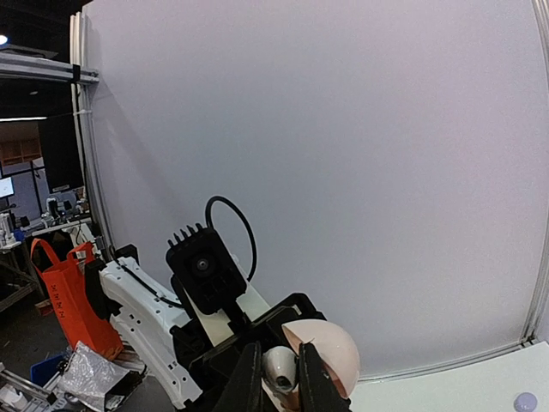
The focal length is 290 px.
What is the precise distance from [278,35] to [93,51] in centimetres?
41.4

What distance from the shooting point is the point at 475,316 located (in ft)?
1.777

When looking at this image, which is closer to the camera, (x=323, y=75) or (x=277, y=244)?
(x=323, y=75)

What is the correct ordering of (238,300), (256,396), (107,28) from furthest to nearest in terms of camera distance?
(107,28) → (238,300) → (256,396)

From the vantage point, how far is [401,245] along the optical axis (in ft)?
1.723

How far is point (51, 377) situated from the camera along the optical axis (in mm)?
1025

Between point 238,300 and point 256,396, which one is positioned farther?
point 238,300

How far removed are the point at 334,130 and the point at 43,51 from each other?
13.345 feet

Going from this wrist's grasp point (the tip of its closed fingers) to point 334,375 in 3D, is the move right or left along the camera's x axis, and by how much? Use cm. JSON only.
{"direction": "right", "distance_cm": 1.9}

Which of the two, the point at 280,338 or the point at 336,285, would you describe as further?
the point at 336,285

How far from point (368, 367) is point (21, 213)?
13.952ft

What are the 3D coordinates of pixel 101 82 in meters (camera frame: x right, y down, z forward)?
(-0.377, -0.264, 0.519)

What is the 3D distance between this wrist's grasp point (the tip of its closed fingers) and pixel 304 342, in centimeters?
1.1

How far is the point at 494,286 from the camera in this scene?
0.519m

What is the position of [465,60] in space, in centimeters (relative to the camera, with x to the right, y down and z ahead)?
(35.5, -27.0, 42.2)

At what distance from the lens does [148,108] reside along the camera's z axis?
52.1 cm

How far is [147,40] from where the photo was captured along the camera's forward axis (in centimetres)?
48.7

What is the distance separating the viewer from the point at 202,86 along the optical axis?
0.498 metres

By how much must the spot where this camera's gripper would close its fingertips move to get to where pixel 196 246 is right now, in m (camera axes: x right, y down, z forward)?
(-0.048, -0.028, 0.074)

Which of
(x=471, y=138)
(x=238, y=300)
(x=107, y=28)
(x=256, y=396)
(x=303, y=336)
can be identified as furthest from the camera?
(x=107, y=28)

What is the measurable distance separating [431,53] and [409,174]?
0.759 feet

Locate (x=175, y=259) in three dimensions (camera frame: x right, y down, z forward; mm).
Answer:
(-59, 32, 163)

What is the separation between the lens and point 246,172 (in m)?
0.529

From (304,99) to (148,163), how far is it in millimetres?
327

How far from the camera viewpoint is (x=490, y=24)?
391 mm

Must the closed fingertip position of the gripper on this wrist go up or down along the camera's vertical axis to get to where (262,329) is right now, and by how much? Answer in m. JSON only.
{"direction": "down", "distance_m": 0.026}

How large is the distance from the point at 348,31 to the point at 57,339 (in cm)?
295.6
